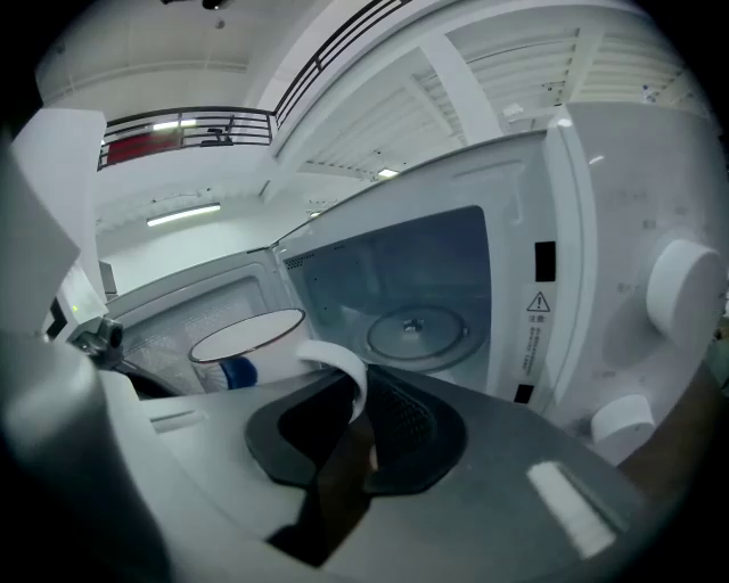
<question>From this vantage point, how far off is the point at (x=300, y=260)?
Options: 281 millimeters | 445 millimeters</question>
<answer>281 millimeters</answer>
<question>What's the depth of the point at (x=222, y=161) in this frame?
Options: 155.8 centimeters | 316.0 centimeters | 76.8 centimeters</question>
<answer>155.8 centimeters</answer>
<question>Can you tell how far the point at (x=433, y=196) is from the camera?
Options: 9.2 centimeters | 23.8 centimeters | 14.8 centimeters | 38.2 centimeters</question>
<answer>9.2 centimeters</answer>
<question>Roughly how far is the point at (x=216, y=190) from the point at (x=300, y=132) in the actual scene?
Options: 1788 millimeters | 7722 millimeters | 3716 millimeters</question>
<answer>1788 millimeters</answer>
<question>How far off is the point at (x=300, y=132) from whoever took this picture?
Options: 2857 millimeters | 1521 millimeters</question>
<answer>1521 millimeters</answer>
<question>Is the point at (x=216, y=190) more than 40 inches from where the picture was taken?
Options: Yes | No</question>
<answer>Yes</answer>
